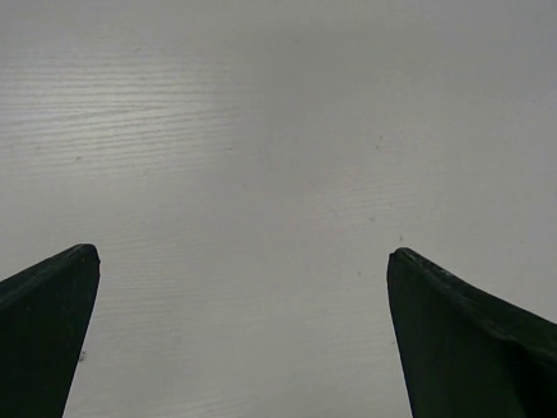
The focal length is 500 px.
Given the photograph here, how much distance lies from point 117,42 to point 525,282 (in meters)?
0.34

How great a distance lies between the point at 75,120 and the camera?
0.33 m

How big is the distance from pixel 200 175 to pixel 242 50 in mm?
94

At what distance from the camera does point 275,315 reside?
0.34 m

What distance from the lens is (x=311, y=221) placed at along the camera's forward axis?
0.35 metres

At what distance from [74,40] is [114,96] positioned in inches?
1.87

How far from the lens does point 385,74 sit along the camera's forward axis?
1.201 ft

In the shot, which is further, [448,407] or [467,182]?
[467,182]

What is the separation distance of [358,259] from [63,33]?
25.6 centimetres

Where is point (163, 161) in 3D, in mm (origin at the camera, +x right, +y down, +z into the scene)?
(-78, -32, 335)

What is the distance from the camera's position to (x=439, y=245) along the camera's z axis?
363 mm

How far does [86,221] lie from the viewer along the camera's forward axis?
0.32 metres

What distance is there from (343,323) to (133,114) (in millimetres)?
203

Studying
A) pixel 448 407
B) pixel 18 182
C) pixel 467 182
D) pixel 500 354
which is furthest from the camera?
pixel 467 182

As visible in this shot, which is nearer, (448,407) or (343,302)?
(448,407)

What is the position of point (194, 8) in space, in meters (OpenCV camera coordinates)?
(-0.059, -0.142, 0.346)

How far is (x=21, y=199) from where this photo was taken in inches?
12.51

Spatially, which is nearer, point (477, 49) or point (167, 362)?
point (167, 362)

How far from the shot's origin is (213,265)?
0.34 meters

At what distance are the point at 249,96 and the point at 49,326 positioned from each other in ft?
0.85

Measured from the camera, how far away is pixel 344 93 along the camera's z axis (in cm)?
36.0

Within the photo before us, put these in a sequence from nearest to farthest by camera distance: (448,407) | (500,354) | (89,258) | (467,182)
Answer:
(500,354) < (448,407) < (89,258) < (467,182)

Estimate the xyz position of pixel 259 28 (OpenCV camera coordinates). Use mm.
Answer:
(-14, -129, 353)
